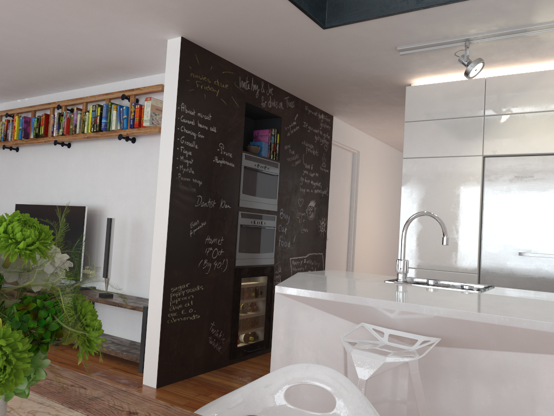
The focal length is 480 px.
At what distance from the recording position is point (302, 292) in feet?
7.59

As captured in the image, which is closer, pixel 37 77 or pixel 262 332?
pixel 262 332

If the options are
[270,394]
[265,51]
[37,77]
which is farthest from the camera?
[37,77]

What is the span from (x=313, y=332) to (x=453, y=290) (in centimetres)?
74

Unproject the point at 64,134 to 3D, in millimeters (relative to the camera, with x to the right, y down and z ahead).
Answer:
(-2131, -734, 4802)

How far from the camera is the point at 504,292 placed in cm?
242

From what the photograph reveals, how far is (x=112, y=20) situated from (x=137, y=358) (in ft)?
8.19

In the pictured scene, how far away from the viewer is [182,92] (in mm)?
3490

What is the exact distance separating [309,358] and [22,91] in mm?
4643

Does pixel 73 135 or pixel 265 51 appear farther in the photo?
pixel 73 135

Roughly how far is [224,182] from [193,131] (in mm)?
520

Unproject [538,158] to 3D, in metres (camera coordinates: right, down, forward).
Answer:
(1.92, -0.36, 3.52)

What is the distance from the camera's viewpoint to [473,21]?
117 inches

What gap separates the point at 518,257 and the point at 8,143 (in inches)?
208

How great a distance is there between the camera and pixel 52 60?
4167mm

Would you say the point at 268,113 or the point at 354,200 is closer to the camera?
the point at 268,113

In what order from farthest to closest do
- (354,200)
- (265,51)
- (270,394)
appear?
(354,200) > (265,51) > (270,394)

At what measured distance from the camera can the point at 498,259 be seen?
143 inches

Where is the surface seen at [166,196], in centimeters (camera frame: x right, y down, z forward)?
(-79, -8, 344)

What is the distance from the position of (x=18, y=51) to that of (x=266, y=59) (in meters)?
2.08

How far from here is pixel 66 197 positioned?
5003 mm

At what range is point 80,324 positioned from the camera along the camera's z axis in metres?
0.70

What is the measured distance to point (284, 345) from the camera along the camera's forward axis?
2.36 meters
